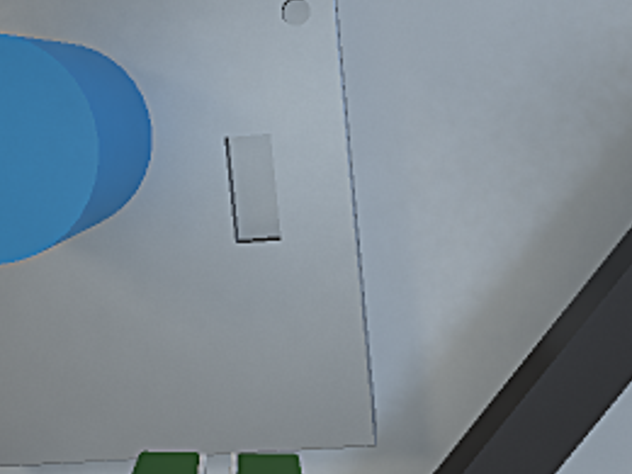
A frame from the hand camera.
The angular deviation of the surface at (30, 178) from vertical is 90°.
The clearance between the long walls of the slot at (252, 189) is 0.4 inches.
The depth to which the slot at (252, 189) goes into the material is 0.2 inches.
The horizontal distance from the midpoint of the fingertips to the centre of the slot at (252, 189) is 1.3 inches.
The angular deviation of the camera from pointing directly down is 10°.
